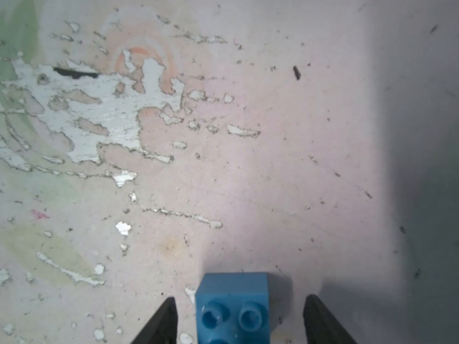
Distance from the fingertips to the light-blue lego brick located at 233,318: 0.006 m.
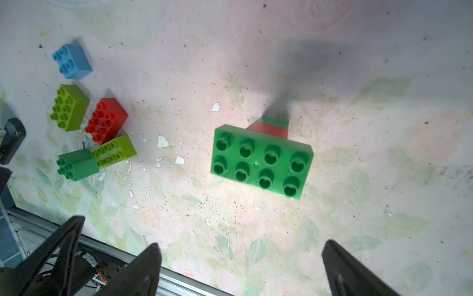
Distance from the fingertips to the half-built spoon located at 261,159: 0.049 m.
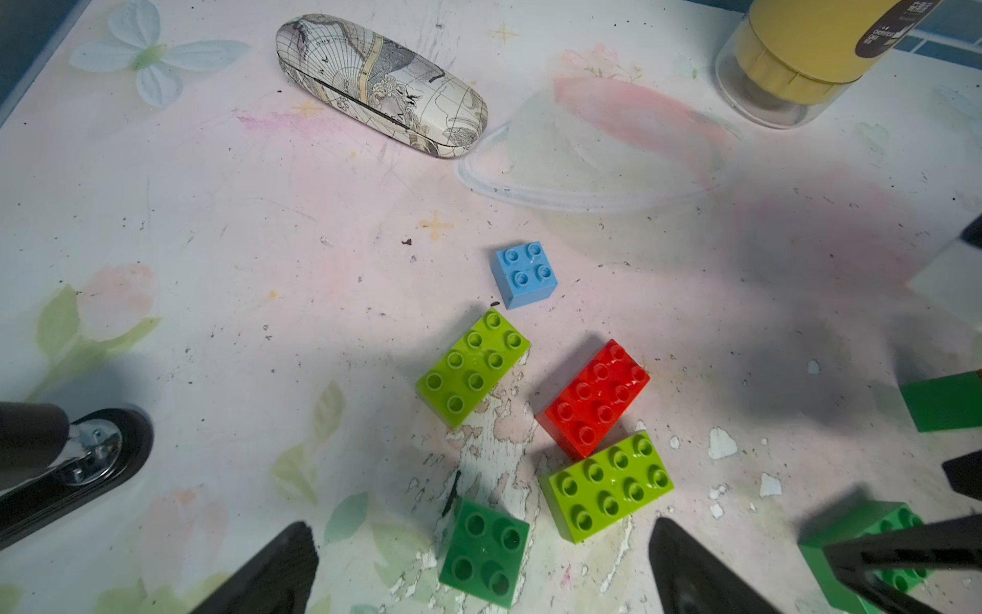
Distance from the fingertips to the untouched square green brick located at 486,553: 0.062 m.
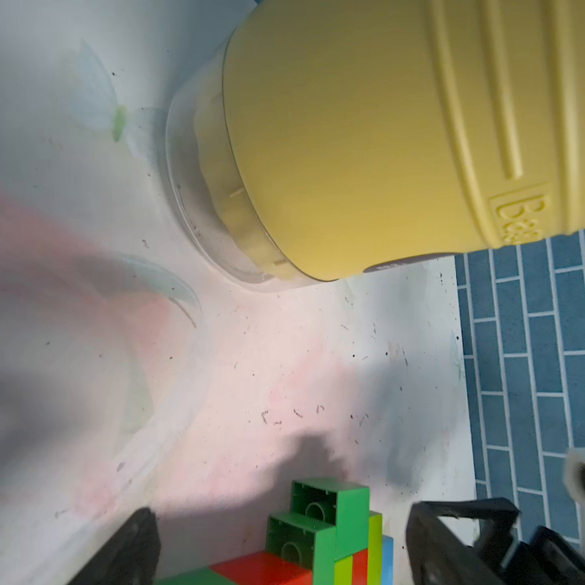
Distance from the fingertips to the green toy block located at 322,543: 0.093 m.
